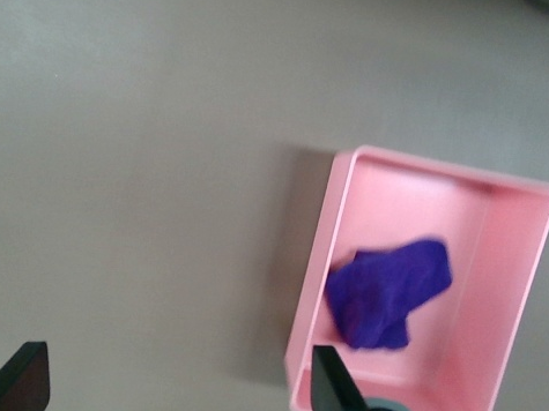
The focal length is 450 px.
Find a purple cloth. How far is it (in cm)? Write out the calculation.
Location: (388, 290)
Opposite edges: (330, 310), (450, 285)
Apparent size = √((450 - 330)² + (310 - 285)²) = 123 px
Real size ≈ 16.4 cm
Depth = focal length × real size / apparent size = 450 × 16.4 / 123 = 60.0 cm
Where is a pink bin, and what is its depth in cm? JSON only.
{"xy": [327, 260], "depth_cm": 51.1}
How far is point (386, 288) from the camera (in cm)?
57.8
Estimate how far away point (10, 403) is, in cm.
12.2
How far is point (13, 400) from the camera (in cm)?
12.3
